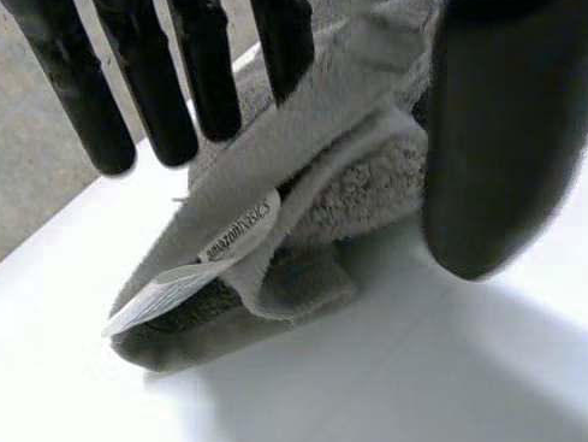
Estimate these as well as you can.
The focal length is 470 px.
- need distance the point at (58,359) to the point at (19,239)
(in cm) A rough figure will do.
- Around 36 cm
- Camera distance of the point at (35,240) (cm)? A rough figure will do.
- Around 55 cm
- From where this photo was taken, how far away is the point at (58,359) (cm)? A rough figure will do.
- Around 29 cm
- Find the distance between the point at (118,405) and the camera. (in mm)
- Around 218 mm
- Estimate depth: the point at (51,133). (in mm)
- Around 567 mm
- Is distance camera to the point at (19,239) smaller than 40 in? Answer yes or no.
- Yes
